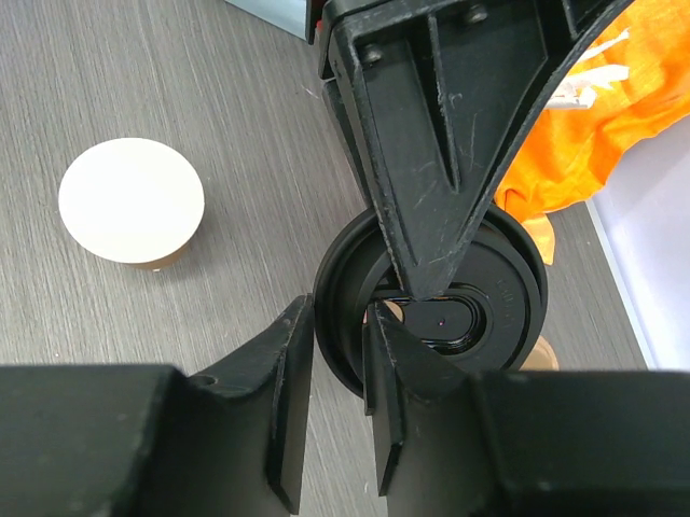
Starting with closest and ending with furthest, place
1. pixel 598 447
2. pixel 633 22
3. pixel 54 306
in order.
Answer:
1. pixel 598 447
2. pixel 54 306
3. pixel 633 22

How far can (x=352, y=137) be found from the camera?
152 mm

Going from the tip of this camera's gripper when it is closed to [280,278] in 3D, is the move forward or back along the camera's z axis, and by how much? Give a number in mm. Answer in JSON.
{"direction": "forward", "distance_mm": 244}

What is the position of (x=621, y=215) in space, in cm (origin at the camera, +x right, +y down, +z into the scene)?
(35.3, -5.4, 53.7)

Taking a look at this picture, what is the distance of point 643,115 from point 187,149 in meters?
0.45

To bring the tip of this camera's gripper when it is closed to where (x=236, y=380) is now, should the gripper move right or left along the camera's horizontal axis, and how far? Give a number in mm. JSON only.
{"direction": "left", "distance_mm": 17}

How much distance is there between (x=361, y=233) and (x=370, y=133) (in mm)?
38

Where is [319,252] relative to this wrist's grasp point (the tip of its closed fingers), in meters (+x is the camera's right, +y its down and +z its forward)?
(-0.023, -0.023, 0.262)

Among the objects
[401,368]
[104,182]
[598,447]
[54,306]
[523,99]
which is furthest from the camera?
[54,306]

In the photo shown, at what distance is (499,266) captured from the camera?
142 millimetres

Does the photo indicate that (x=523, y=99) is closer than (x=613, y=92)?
Yes

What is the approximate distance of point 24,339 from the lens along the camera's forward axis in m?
0.32

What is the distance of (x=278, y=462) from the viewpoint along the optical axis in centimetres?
7.2

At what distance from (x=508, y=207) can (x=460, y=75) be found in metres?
0.37

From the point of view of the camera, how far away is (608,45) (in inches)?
14.26

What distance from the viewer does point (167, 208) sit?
287 mm

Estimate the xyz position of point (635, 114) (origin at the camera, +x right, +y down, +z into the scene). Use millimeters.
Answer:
(287, -143, 415)

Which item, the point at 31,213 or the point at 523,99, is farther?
the point at 31,213

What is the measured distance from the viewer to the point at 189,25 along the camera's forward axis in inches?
16.61

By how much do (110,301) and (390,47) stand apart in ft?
1.06

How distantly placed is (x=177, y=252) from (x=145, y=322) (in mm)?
88

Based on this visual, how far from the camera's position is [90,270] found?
1.129 feet

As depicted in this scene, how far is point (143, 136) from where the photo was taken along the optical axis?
383 mm

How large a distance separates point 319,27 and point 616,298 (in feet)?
1.75

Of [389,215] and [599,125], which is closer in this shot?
[389,215]

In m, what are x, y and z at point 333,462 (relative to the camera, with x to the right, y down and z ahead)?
(-0.011, 0.181, 0.371)

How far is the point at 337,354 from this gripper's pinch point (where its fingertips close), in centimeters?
1.7
